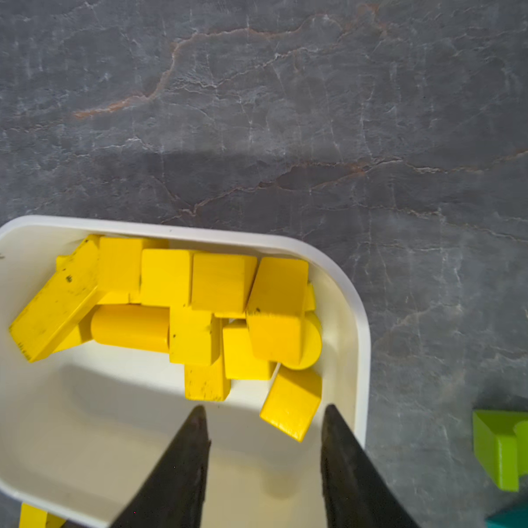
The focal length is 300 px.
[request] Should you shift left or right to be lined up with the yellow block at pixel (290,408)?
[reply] right
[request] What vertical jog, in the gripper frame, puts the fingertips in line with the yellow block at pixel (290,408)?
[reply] down: 2.6 inches
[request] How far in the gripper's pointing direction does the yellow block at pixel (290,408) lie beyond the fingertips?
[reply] 2.3 inches
